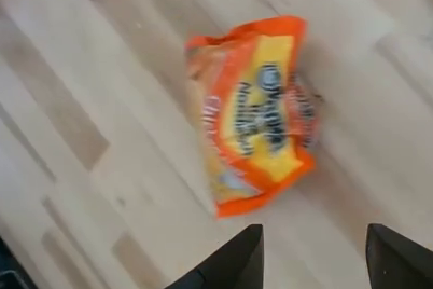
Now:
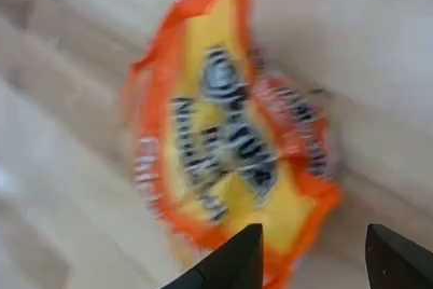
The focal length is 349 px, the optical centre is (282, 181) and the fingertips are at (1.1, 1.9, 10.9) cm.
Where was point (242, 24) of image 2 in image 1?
[292, 57]
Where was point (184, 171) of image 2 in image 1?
[234, 124]
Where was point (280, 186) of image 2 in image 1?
[285, 149]
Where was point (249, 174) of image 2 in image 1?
[270, 137]
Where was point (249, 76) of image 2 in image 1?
[285, 84]
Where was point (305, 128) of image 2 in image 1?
[306, 122]
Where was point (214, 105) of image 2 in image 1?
[262, 92]
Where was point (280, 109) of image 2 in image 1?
[297, 108]
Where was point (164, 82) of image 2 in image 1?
[234, 68]
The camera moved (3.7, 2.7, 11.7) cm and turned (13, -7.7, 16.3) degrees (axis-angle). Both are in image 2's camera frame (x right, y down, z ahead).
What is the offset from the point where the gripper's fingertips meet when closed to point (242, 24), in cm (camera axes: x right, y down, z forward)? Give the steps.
Match in image 1: (292, 57)
Lens distortion: small
Without the rotation = (292, 57) rotated by (-13, 7.7, -16.3) degrees = (314, 135)
Disparity in y = 135 - 24 = 111 px
Pixels from centre = 135 - 181 = -46 px
Depth = (focal length · move down - pixels from centre · move ahead) / disparity = (349 · 2.7 - (-46) · 11.7) / 111 = (942.3 - (-538.2)) / 111 = 1480.5 / 111 = 13.3 cm
Right of the camera = (x - centre x) · depth / focal length = (242 - 282) · 13.3 / 349 = -1.5 cm
Down from the camera = (y - centre y) · depth / focal length = (24 - 181) · 13.3 / 349 = -6.0 cm
From the fingertips = (right, down, depth) - fingertips = (-1.5, -6.0, 13.3) - (1.1, 1.9, 10.9) = (-2.6, -7.9, 2.4) cm
Would closing now pinch that exact spot? no
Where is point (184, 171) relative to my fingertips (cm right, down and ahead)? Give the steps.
Match in image 1: (234, 124)
Lens distortion: small
Without the rotation = (234, 124) rotated by (-13, 7.7, -16.3) degrees = (278, 212)
Disparity in x = 278 - 184 = 94 px
Pixels from centre = 278 - 282 = -4 px
Depth = (focal length · move right - pixels from centre · move ahead) / disparity = (349 · 3.7 - (-4) · 11.7) / 94 = (1291.3 - (-46.8)) / 94 = 1338.1 / 94 = 14.2 cm
Right of the camera = (x - centre x) · depth / focal length = (184 - 282) · 14.2 / 349 = -4.0 cm
Down from the camera = (y - centre y) · depth / focal length = (171 - 181) · 14.2 / 349 = -0.4 cm
From the fingertips = (right, down, depth) - fingertips = (-4.0, -0.4, 14.2) - (1.1, 1.9, 10.9) = (-5.1, -2.3, 3.3) cm
Would closing now pinch that exact spot? no
